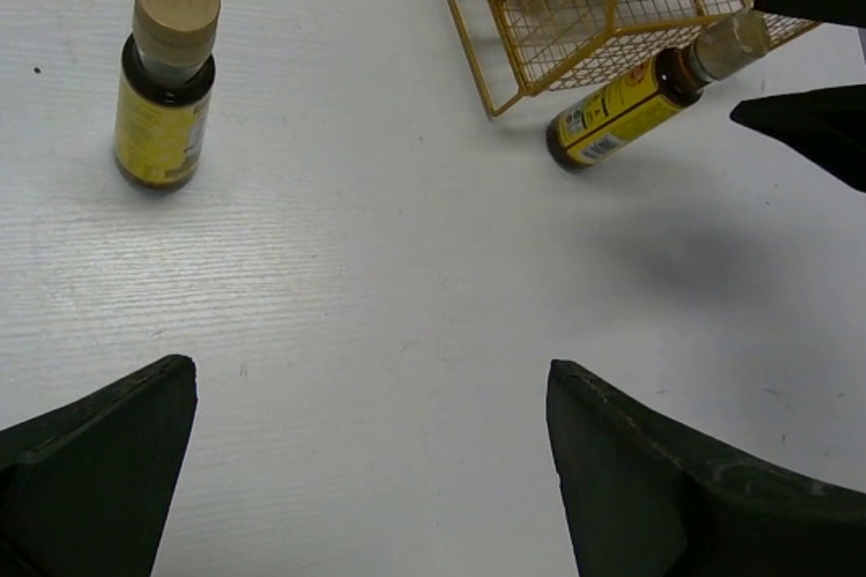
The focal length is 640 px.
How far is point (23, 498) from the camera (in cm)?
8.2
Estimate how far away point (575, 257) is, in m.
0.45
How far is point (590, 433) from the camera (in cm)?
11.5
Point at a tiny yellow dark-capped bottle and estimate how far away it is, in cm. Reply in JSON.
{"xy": [166, 56], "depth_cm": 22.5}
